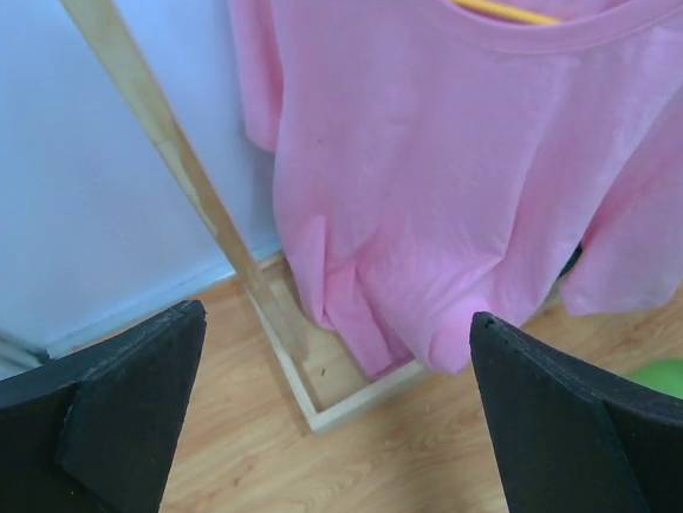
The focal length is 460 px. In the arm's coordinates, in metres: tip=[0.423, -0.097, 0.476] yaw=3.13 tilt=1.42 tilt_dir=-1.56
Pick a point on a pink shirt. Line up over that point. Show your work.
Pink shirt: pixel (453, 145)
Where the gripper would land: (388, 476)
Error right in the picture ~ 0.076 m
Error up in the picture ~ 0.232 m
Picture right, in the arm's axes = (cos(yaw), sin(yaw)) = (cos(3.13), sin(3.13)) = (-1.000, 0.012)
Picture up, in the arm's axes = (-sin(yaw), cos(yaw)) = (-0.012, -1.000)
Move = error right * picture right + error up * picture up = 0.076 * (-1.000, 0.012) + 0.232 * (-0.012, -1.000) = (-0.079, -0.231) m
Target = tip + move = (0.423, -0.097) + (-0.079, -0.231) = (0.344, -0.328) m
Distance to move = sqrt((-0.079)**2 + (-0.231)**2) = 0.244 m
Lined up before the move (within 0.02 m)? 0.244 >= 0.02, so no
